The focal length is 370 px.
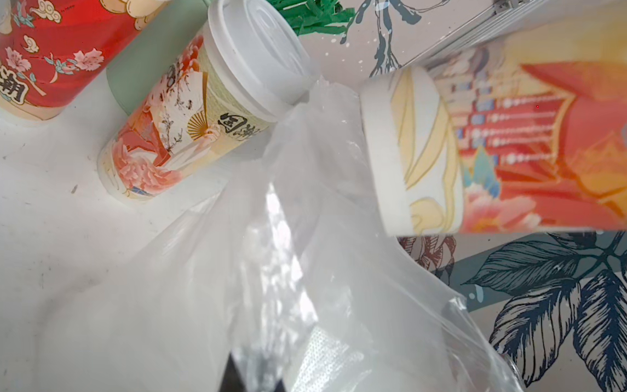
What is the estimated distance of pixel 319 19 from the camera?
0.948 ft

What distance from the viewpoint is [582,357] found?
67.8 cm

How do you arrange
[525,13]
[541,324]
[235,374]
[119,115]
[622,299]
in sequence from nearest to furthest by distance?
1. [235,374]
2. [119,115]
3. [622,299]
4. [541,324]
5. [525,13]

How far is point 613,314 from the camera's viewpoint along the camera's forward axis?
666mm

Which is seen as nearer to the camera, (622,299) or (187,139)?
(187,139)

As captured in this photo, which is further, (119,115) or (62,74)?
(119,115)

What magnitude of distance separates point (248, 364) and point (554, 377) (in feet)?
2.47

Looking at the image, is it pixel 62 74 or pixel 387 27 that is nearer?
pixel 62 74

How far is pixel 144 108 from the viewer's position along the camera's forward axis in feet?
0.81

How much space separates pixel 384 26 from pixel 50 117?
74.2 centimetres

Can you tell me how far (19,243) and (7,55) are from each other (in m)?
0.11

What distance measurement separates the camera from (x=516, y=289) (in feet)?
2.45

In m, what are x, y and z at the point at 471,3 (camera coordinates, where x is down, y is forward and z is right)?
(-0.397, 0.837, 0.337)

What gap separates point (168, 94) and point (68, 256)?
12.9 cm

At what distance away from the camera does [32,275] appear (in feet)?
0.71

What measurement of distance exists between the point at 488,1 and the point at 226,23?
83.5cm

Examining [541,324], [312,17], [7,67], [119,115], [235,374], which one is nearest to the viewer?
[235,374]

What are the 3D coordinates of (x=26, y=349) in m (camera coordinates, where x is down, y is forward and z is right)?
(0.085, 0.202, -0.170)

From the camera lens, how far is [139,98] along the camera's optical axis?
0.32 m

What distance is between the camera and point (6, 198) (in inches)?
8.53

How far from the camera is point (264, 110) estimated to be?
21.8 centimetres

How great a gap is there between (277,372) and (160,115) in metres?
0.20

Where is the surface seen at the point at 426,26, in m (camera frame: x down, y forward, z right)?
(-0.363, 0.861, 0.251)
